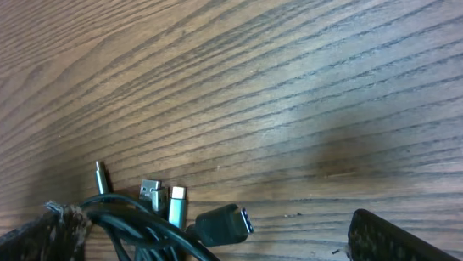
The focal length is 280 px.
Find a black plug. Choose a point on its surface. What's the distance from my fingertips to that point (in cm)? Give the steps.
Where the fingertips would meet: at (216, 222), depth: about 9.5 cm
Black plug: at (222, 227), depth: about 9.5 cm
Forward = object depth - fingertip depth = 9.5 - 9.5 = 0.0 cm
Right of the fingertips: about 0.2 cm
Down from the fingertips: about 0.2 cm
Total distance = sqrt(forward^2 + right^2 + down^2) = sqrt(0.0^2 + 0.2^2 + 0.2^2) = 0.3 cm
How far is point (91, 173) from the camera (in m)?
0.208
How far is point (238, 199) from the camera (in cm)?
16.1
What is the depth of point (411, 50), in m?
0.129
